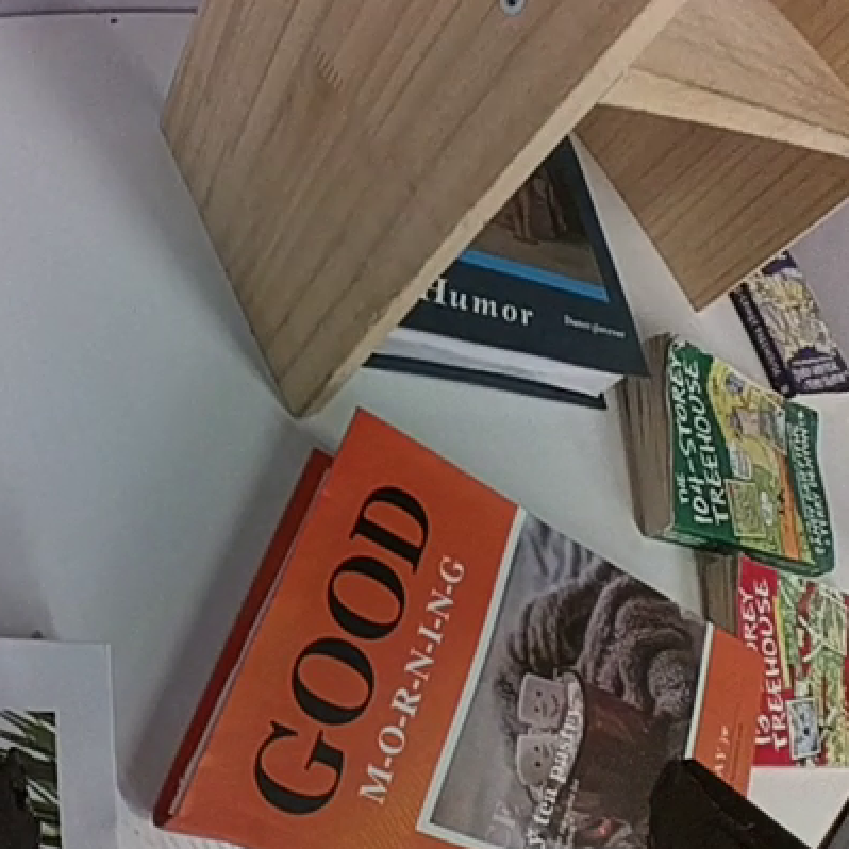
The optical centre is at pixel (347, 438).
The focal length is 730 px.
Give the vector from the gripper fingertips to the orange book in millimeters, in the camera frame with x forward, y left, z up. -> (169, -37, -51)
